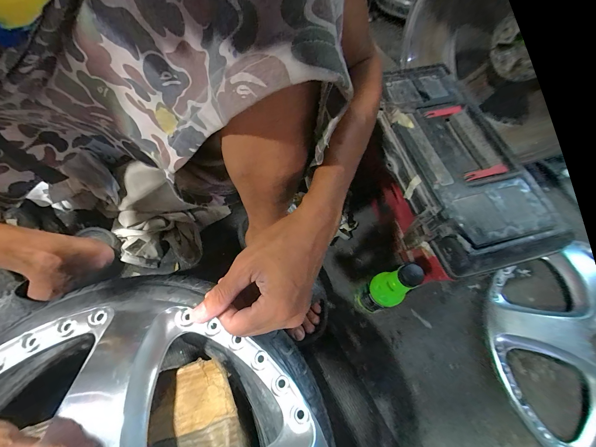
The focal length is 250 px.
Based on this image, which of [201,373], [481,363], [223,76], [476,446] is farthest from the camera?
[481,363]

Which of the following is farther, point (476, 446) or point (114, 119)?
point (476, 446)

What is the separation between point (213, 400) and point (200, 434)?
0.03 m

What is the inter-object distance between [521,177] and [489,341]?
0.983 ft

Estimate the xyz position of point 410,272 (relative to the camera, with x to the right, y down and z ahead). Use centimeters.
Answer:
(15.0, 6.5, 33.5)

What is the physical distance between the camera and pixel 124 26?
159 mm

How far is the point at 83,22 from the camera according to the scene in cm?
16.4

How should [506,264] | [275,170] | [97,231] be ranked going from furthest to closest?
[97,231]
[506,264]
[275,170]

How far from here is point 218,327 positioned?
0.29 meters

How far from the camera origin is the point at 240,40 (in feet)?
0.40

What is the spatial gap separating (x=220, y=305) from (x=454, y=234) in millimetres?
329

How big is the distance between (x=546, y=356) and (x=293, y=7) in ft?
2.16

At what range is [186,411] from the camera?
26.8cm

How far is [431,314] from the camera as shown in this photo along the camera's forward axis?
1.643 feet

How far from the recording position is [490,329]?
18.33 inches

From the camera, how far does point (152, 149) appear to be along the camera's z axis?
270 millimetres

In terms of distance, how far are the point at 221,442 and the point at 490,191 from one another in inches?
18.94

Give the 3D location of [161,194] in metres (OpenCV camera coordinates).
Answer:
(-0.279, -0.059, 0.517)

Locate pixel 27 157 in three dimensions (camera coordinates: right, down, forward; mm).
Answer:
(-297, -72, 278)

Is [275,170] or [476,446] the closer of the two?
[275,170]

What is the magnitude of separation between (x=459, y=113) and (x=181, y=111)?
0.48 meters

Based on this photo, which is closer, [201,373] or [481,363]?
[201,373]

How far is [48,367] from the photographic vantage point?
329 mm
